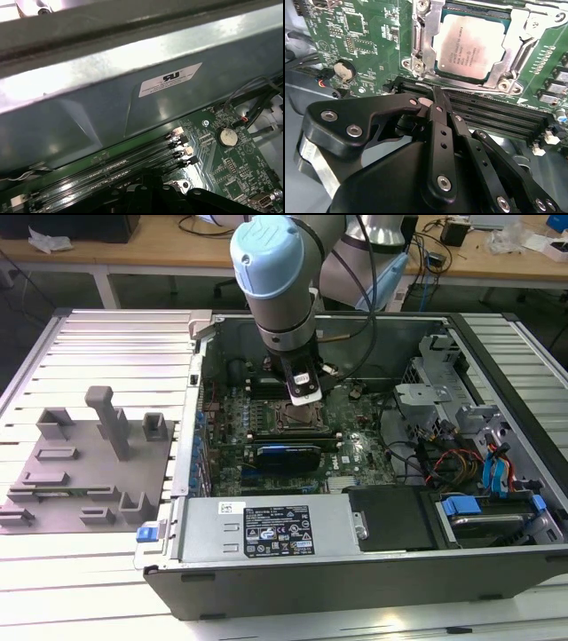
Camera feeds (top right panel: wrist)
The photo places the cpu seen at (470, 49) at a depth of 12.3 cm.
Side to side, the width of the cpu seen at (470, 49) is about 4.4 cm.
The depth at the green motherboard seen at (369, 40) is 15.1 cm.
